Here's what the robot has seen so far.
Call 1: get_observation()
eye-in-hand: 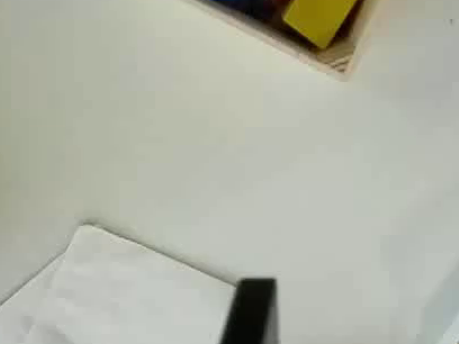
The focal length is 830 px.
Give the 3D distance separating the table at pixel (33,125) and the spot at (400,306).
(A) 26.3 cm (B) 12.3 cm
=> A
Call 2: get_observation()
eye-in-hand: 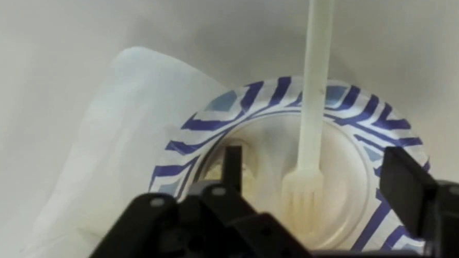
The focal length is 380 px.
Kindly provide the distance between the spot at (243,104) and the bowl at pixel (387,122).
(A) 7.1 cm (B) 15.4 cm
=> A
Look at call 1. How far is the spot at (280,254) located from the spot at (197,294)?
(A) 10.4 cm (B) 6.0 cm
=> B
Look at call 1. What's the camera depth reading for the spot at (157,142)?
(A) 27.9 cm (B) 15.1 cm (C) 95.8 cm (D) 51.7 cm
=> D
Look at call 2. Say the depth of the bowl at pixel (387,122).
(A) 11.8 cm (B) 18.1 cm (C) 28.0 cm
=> B
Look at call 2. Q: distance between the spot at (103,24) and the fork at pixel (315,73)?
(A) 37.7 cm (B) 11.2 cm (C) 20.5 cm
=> B
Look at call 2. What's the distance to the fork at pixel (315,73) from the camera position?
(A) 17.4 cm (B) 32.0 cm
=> A
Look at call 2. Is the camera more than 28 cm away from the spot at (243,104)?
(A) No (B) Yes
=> A
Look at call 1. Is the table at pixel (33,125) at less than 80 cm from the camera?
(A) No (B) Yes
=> B
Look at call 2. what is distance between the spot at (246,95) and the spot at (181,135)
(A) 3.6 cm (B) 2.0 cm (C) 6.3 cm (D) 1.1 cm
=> A
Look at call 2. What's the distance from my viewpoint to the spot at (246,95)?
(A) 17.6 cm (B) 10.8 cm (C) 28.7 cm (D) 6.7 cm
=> A
